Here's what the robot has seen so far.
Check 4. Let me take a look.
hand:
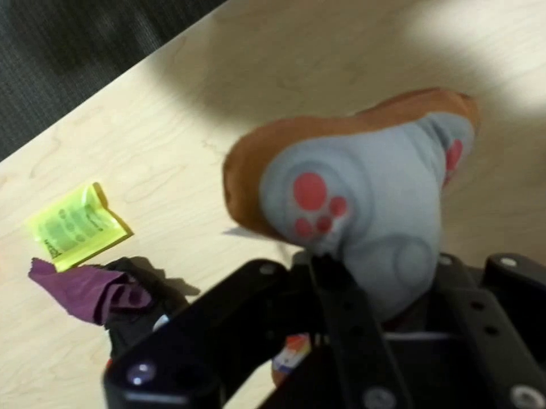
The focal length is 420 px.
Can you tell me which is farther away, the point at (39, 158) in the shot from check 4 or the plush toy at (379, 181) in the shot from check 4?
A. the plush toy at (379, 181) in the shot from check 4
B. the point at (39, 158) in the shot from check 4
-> B. the point at (39, 158) in the shot from check 4
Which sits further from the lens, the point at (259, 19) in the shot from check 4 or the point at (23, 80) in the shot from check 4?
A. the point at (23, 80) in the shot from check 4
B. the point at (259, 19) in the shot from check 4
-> A. the point at (23, 80) in the shot from check 4
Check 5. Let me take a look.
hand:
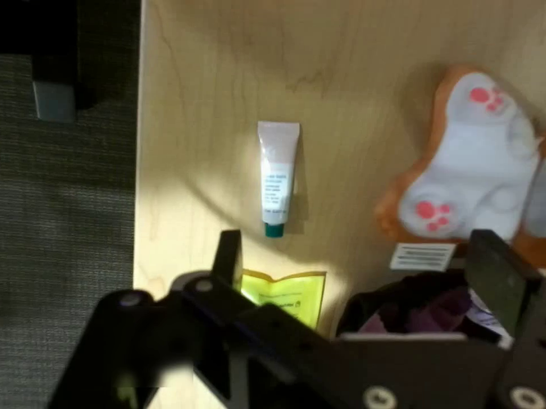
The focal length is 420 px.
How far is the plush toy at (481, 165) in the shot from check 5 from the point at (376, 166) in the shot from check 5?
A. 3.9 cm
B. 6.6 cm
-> B. 6.6 cm
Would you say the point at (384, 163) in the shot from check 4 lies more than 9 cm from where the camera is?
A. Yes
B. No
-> A. Yes
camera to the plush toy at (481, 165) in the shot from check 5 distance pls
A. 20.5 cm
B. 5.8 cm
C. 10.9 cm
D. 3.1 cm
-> A. 20.5 cm
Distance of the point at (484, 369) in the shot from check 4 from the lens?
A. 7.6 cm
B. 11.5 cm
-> A. 7.6 cm
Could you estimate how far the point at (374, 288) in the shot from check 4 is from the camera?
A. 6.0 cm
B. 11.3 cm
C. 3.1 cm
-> B. 11.3 cm
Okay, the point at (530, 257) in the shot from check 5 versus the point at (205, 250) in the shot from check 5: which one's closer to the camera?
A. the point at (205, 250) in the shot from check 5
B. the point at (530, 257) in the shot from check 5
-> B. the point at (530, 257) in the shot from check 5
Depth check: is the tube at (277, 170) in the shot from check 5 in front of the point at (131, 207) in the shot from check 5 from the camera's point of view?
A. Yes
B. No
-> A. Yes
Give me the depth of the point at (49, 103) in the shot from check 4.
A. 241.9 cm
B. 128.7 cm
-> B. 128.7 cm
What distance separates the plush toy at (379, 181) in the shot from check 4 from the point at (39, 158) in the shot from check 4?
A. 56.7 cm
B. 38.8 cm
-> B. 38.8 cm
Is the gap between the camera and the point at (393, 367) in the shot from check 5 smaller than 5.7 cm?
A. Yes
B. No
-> B. No
